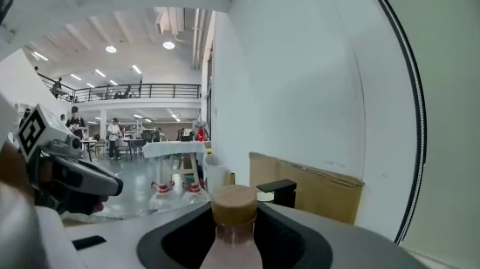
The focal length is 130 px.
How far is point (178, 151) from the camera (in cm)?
130.4
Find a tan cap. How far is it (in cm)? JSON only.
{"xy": [233, 205], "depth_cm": 8.1}
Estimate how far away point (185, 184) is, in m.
1.024
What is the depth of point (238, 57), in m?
1.029
